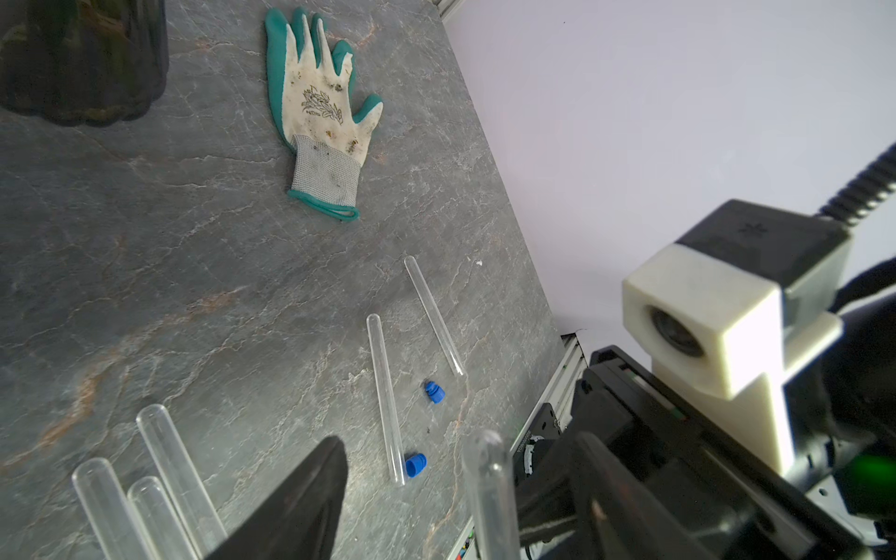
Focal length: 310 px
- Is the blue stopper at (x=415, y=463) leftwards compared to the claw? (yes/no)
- Yes.
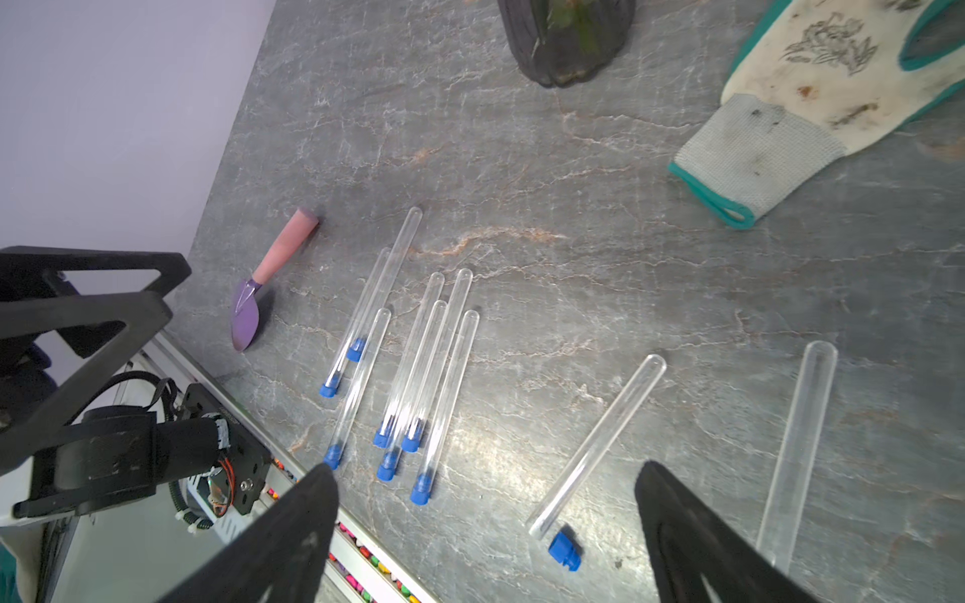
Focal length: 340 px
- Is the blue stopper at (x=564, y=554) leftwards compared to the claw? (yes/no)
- No.
